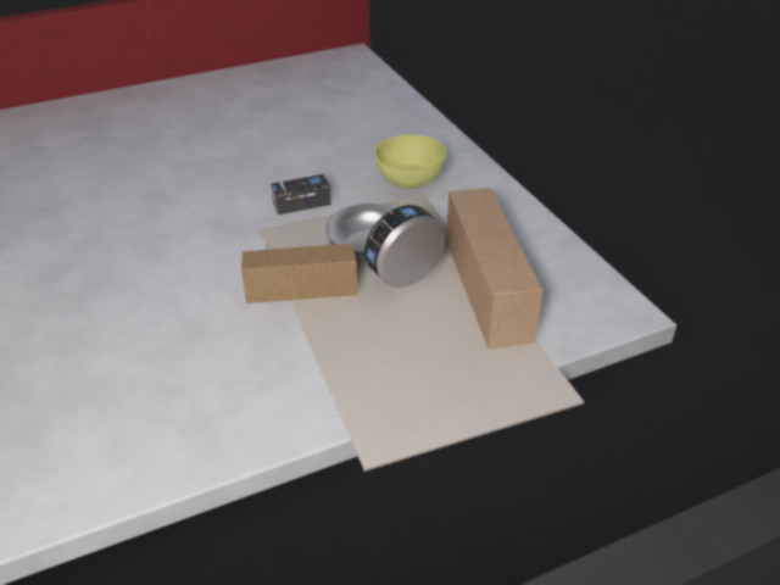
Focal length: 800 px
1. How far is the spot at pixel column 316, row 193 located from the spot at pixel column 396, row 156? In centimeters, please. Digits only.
13
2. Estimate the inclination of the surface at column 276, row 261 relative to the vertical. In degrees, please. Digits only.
88
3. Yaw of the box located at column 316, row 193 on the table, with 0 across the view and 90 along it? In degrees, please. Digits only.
19
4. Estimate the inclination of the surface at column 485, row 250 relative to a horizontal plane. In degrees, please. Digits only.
0
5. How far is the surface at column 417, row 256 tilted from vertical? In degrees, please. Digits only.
0
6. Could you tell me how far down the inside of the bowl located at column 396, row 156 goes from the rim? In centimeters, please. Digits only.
3
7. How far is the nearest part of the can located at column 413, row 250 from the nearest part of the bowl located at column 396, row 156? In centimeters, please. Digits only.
12
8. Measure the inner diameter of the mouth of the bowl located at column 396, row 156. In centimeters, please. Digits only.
9
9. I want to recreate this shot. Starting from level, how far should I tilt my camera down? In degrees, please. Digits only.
39
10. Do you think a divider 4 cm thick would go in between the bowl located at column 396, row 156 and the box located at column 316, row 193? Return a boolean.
true
